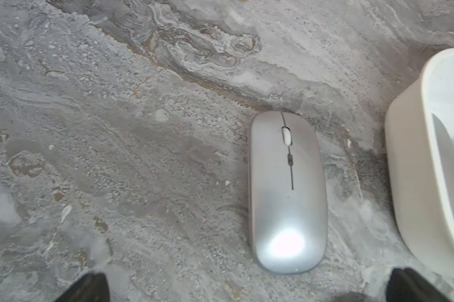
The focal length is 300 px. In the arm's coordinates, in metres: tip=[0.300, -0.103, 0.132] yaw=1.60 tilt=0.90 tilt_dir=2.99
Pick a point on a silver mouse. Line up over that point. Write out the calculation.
Silver mouse: pixel (287, 193)
Going straight down, the gripper lands at: (209, 265)
Offset right in the image ≈ 0.047 m
Offset up in the image ≈ 0.041 m
Image right, in the arm's axes = (cos(yaw), sin(yaw)) = (cos(1.60), sin(1.60)) = (-0.029, 1.000)
Image up, in the arm's axes = (-sin(yaw), cos(yaw)) = (-1.000, -0.029)
Move = offset right × image right + offset up × image up = 0.047 × (-0.029, 1.000) + 0.041 × (-1.000, -0.029) = (-0.042, 0.046) m
New position = tip + move = (0.300, -0.103) + (-0.042, 0.046) = (0.258, -0.057) m
Length of the move = √((-0.042)² + 0.046²) = 0.062 m
Lined up to begin with (within 0.02 m)? 0.062 ≥ 0.02, so no
